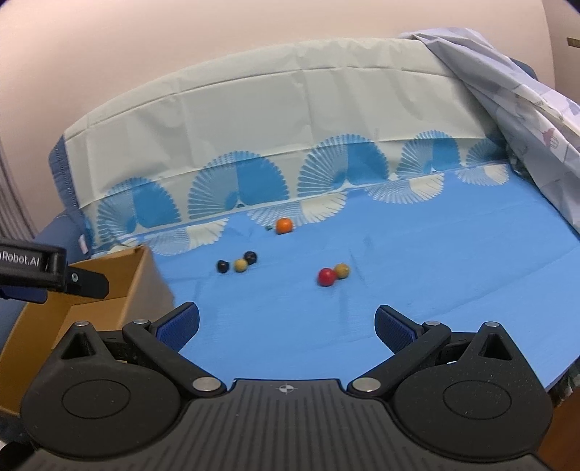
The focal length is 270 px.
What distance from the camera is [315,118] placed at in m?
0.658

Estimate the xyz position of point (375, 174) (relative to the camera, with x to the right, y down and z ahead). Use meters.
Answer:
(0.248, -0.190, 0.721)

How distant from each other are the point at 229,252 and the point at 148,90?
490 mm

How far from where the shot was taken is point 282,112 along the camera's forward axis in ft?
2.113

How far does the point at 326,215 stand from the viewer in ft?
2.089

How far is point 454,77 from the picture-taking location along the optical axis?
63.5cm

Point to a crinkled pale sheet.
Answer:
[525, 108]

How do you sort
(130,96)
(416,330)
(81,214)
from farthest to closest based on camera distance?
1. (81,214)
2. (130,96)
3. (416,330)

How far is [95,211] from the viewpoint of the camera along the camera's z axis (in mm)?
632

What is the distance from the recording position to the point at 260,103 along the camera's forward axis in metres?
0.628

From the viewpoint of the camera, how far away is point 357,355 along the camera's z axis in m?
0.332

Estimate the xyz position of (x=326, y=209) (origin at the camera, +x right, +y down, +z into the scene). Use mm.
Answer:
(94, -79, 656)

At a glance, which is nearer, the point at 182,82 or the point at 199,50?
the point at 182,82

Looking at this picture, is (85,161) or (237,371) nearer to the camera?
(237,371)

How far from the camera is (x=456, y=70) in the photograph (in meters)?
0.614

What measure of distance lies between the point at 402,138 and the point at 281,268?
20.49 inches

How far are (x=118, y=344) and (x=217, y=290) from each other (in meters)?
0.431

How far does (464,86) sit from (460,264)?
659 mm
